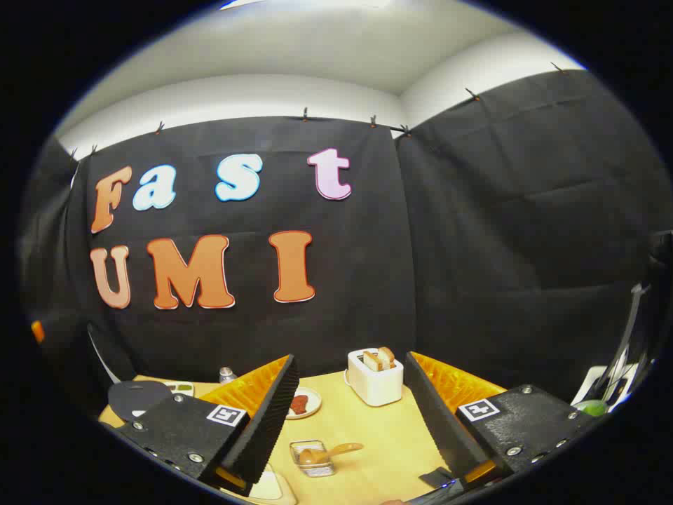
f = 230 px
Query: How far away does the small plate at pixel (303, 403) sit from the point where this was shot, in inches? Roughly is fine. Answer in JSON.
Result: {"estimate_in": 22}
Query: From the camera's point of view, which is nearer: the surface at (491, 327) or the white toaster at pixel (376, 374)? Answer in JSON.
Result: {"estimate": "white toaster at pixel (376, 374)"}
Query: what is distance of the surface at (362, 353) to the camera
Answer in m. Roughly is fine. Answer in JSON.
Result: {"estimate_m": 0.69}
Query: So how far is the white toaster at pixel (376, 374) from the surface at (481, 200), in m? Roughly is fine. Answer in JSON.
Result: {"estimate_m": 0.78}
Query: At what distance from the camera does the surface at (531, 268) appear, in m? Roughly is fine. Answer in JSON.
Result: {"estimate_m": 0.53}
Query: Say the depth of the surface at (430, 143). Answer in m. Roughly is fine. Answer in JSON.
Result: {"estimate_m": 0.92}
